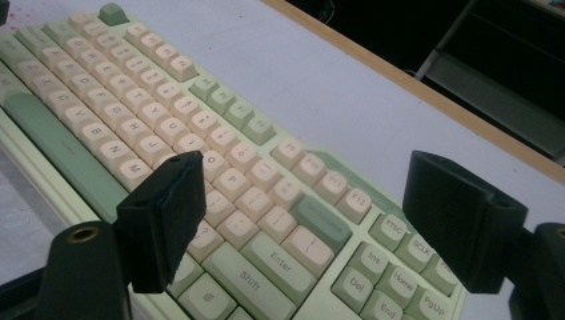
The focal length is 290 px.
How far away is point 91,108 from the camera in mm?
194

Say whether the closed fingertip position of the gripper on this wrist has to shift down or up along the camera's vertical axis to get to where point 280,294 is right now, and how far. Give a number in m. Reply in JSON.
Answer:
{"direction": "down", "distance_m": 0.060}

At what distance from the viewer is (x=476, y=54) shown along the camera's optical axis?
133.5 centimetres

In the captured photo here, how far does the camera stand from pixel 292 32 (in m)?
0.41

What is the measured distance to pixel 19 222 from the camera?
0.16m

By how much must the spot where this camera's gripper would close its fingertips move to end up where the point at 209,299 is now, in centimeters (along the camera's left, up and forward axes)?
(4.2, -5.8, 2.2)

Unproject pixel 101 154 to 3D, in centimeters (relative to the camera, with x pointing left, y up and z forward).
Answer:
(10.5, 0.3, 16.9)

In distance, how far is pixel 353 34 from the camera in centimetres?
171.4

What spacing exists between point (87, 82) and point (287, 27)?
0.965 ft

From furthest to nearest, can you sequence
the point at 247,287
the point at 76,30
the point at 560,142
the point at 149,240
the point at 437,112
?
1. the point at 560,142
2. the point at 437,112
3. the point at 76,30
4. the point at 247,287
5. the point at 149,240

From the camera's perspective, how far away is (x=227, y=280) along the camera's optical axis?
0.14 metres

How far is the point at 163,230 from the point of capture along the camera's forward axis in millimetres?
68

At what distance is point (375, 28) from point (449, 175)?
1.77 m

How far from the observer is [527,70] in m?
1.24

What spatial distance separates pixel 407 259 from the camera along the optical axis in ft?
0.57

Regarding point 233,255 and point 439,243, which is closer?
point 439,243

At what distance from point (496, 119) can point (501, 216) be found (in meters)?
1.67

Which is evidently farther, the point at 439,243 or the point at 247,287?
the point at 247,287

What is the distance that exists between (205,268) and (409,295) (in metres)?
0.11

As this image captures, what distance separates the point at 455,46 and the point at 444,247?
1.62 meters

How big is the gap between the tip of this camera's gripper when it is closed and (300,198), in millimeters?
74

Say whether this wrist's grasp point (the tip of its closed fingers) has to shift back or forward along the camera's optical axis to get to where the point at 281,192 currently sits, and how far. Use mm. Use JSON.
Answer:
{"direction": "forward", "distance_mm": 66}

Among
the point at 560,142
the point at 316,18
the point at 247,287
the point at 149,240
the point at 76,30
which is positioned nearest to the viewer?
the point at 149,240

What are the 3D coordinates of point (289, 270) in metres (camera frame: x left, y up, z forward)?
(-0.004, -0.058, 0.152)

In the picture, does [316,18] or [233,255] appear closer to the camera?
[233,255]

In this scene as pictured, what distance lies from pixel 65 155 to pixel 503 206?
19.8 centimetres

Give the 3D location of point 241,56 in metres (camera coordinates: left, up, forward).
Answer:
(0.046, 0.119, 0.333)
